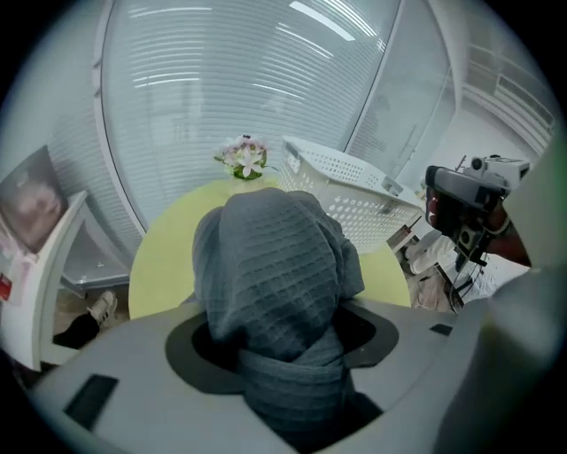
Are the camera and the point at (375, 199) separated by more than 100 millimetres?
yes
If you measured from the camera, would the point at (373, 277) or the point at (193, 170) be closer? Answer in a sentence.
Of the two, the point at (373, 277) and the point at (193, 170), the one nearest the camera is the point at (373, 277).
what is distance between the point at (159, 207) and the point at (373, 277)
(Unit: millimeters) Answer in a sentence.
In the real scene, the point at (159, 207) and the point at (373, 277) are separated by 846 millimetres, point to point.
